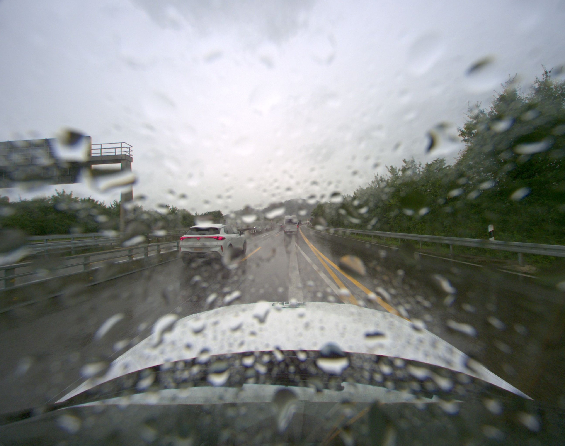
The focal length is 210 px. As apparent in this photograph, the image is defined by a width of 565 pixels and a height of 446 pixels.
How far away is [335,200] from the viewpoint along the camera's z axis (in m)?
42.1

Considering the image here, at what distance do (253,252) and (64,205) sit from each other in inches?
1744

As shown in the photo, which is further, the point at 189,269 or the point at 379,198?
the point at 379,198

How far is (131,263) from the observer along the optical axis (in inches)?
272

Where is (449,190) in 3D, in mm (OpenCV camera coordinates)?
(10623, -2017, 13782)

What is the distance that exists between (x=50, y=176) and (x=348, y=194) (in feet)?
129

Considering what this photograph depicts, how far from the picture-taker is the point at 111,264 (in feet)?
20.3

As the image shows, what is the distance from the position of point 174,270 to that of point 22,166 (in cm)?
2324

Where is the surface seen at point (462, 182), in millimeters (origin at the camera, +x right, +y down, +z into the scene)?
(11087, -2465, 13306)

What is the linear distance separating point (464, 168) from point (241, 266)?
49.1 ft

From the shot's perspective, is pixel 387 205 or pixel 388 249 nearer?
pixel 388 249

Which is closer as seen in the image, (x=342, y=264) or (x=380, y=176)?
(x=342, y=264)

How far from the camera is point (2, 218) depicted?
27.6 metres

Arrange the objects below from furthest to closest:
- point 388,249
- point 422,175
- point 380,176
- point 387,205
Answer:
point 380,176 > point 387,205 > point 422,175 > point 388,249

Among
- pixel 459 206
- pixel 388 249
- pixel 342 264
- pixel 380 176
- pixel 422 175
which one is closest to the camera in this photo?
pixel 342 264

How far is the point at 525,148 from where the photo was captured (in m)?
9.55

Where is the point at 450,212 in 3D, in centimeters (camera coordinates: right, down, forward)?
(1064, -58, 1375)

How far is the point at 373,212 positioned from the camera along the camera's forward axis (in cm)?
2653

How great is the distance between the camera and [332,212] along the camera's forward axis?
4964 cm

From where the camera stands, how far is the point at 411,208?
17844 millimetres

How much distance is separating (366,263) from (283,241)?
800 inches

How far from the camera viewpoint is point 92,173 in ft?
64.0

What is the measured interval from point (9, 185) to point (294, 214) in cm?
2786
